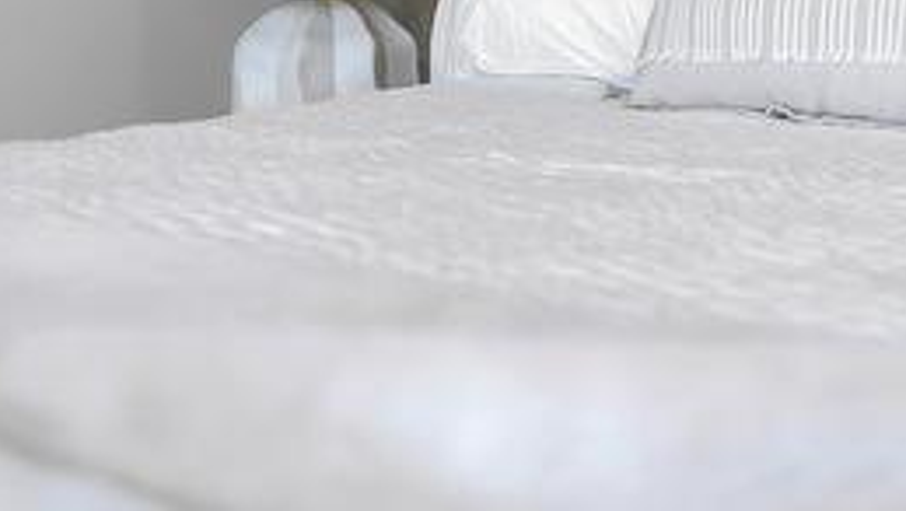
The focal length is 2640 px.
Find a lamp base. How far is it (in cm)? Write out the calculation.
Location: (320, 54)
Opposite edges: (232, 68), (411, 36)
Size in pixels = √((411 − 232)² + (68 − 36)²) = 182 px
Actual size ≈ 23.3 cm
Depth = focal length × actual size ÷ size in pixels = 2640 × 23.3 ÷ 182 = 338.0 cm
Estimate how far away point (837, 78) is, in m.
2.545
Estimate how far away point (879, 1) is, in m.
2.528
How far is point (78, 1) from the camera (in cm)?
368.1
